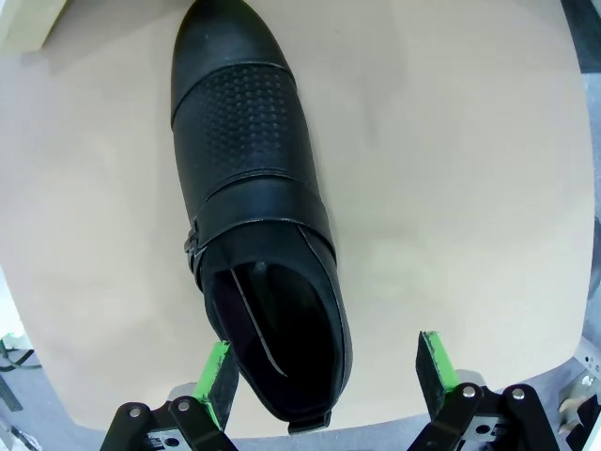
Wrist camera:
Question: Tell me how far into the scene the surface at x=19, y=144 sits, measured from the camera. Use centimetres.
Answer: 23.3 cm.

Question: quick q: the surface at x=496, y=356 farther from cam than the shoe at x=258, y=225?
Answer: Yep.

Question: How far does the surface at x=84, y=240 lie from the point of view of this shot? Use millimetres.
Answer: 252 mm.

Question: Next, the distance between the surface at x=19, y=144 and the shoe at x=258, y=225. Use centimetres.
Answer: 27.5 cm.

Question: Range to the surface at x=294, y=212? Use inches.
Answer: 5.9 in.

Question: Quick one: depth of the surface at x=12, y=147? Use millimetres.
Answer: 234 mm.

